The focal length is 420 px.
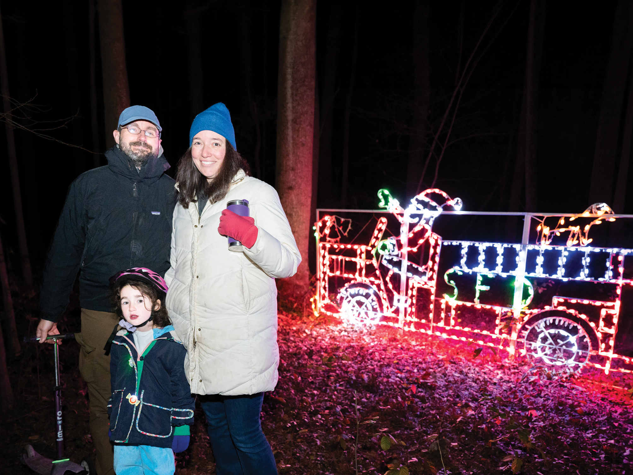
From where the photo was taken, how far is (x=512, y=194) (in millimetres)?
14218

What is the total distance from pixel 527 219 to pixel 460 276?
791 centimetres

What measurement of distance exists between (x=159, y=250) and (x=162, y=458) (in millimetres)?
1307

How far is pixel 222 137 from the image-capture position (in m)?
2.40

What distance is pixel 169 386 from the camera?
250 centimetres

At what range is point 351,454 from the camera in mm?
3634

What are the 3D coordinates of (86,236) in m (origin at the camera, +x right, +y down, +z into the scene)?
(-1.50, -0.01, 2.72)

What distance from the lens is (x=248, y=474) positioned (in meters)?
2.37

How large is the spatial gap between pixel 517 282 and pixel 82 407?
562 centimetres

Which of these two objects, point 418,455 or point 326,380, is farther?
point 326,380

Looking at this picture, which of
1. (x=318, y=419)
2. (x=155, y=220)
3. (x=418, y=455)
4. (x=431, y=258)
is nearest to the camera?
(x=155, y=220)

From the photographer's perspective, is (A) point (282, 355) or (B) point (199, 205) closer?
(B) point (199, 205)

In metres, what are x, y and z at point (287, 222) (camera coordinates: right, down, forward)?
(-0.16, -0.08, 2.27)

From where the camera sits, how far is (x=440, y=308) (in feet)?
32.8

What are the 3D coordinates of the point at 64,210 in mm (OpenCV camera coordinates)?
(-1619, -172, 2676)

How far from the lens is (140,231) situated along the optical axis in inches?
109

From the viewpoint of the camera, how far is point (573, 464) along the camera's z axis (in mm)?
3599

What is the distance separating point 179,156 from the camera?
2165 centimetres

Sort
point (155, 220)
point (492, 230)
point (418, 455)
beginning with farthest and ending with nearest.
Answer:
point (492, 230) → point (418, 455) → point (155, 220)

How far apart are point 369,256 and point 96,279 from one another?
32.9ft

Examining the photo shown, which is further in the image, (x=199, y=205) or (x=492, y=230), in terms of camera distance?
(x=492, y=230)

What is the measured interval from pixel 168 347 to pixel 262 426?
205cm

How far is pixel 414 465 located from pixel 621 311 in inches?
304
